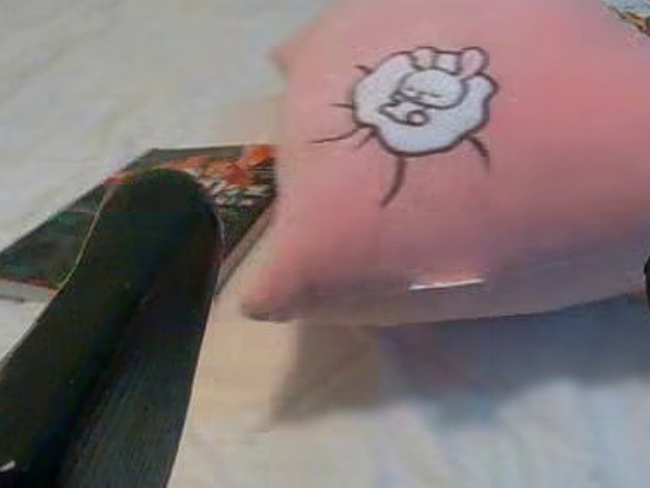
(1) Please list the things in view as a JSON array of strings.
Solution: ["pink pillow", "dark gripper finger", "dark flat book-like object", "pale surface"]
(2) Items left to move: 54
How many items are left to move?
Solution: There are 54 items left to move.
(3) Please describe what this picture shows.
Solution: The picture shows a pink pillow with a white cartoon design held above a pale surface, with a dark gripper finger at the left and a dark, flat, book-like object behind it.
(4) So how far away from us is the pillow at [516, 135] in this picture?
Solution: 0.294 meters
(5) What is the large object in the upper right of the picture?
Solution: It is a pink pillow with a white cartoon design on it.
